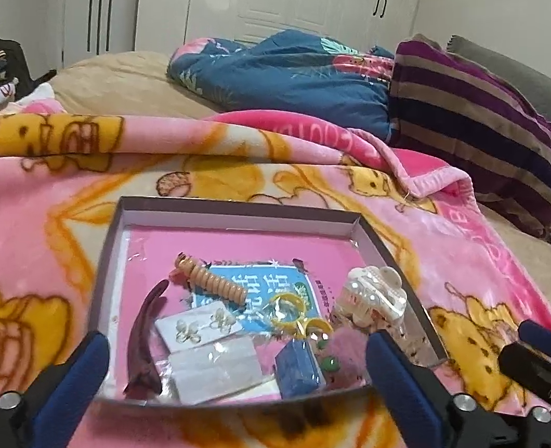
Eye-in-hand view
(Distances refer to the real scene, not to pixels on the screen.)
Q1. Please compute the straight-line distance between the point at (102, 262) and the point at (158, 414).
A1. 0.137 m

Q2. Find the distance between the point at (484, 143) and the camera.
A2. 0.625 m

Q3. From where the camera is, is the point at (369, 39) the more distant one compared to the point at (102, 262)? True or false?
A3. True

